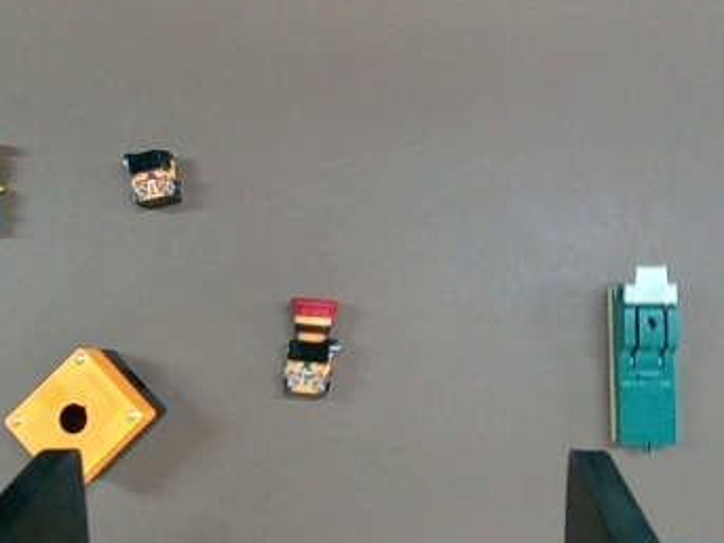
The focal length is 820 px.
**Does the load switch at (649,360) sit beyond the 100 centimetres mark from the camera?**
no

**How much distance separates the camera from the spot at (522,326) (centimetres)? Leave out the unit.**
66.4

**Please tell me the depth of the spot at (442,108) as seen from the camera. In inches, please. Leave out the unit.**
27.1

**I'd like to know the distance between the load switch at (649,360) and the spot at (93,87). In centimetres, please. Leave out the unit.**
51.5

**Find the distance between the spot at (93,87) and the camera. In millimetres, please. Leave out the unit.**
713

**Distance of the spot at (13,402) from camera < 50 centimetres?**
no

